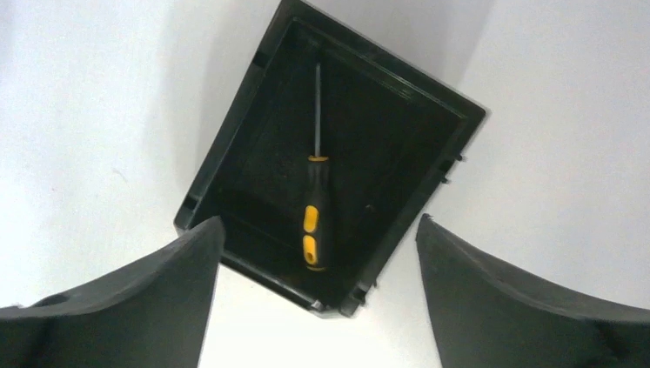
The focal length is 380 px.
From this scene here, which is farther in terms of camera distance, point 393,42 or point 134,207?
point 134,207

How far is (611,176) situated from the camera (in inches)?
10.94

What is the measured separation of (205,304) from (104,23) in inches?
9.50

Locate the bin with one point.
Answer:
[239,153]

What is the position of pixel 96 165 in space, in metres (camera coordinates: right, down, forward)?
(-0.182, -0.015, 0.296)

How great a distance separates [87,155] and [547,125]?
1.152 ft

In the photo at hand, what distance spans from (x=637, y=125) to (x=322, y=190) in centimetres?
23.2

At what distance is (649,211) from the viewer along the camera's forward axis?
0.284 m

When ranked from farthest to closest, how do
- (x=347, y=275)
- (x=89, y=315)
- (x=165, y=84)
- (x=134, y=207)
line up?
(x=134, y=207), (x=165, y=84), (x=347, y=275), (x=89, y=315)

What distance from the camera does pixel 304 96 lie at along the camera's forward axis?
0.890ft

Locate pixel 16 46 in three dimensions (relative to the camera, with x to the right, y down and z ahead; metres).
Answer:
(-0.230, -0.102, 0.275)

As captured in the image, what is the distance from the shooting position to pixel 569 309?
6.5cm

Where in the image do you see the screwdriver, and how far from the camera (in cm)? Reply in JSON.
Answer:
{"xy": [315, 210], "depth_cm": 27.3}

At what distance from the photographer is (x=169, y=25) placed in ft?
0.869

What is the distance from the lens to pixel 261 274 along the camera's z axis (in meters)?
0.266

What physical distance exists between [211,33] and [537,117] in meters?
0.241

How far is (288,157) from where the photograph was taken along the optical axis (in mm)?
283

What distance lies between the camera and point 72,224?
310 mm
